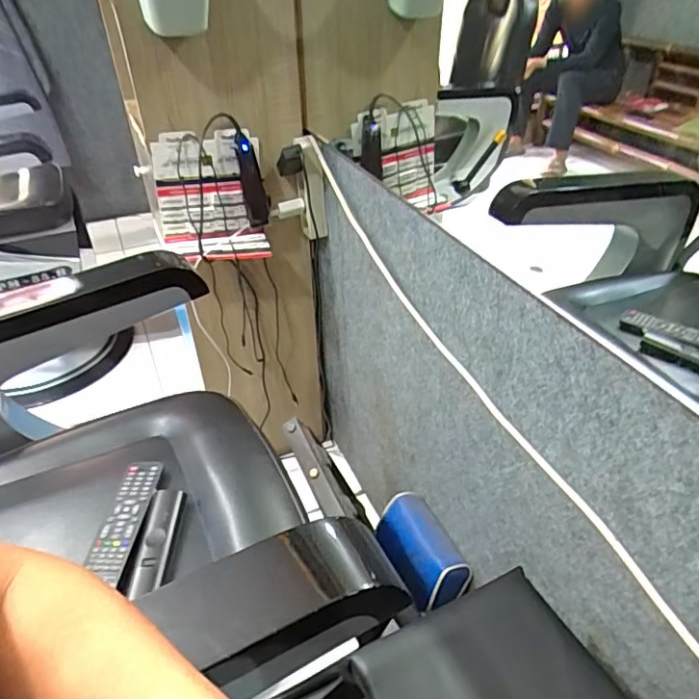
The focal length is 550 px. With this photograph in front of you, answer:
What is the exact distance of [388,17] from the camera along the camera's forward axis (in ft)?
3.141

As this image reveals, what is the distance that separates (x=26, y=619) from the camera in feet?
1.060

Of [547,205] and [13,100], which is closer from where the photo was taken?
[547,205]

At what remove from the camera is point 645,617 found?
0.573 metres

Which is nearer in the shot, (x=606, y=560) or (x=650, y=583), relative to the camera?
(x=650, y=583)

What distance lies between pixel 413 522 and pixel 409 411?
0.204 meters

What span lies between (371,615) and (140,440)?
0.518 meters

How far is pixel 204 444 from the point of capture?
2.580ft

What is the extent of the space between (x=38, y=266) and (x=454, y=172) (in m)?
1.326

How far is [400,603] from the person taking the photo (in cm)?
43.9

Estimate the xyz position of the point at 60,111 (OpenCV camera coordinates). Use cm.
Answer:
(-117.2, -96.5, 223.6)

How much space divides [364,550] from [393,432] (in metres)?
0.690

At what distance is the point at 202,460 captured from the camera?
767 millimetres

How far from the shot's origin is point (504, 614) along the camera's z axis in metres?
0.553

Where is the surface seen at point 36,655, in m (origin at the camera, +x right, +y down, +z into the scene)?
(-0.177, 0.173, 0.313)

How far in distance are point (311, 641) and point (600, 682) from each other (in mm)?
276

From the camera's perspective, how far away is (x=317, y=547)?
1.431 feet

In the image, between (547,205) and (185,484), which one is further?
(547,205)

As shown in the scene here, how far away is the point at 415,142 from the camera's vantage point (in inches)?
45.68

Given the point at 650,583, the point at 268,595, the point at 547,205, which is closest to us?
the point at 268,595

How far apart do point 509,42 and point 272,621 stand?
1.953 meters

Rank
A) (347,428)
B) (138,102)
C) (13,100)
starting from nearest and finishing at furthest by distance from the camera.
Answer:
1. (138,102)
2. (347,428)
3. (13,100)

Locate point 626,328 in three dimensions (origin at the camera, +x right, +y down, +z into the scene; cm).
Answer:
(50.2, -3.8, 100.1)
